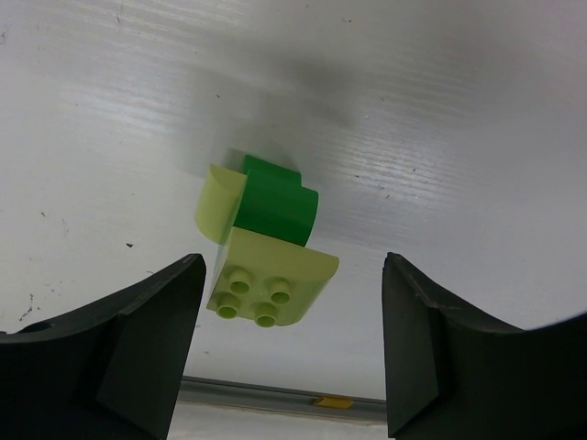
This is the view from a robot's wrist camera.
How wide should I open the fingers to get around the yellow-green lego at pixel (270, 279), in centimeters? 4.1 cm.
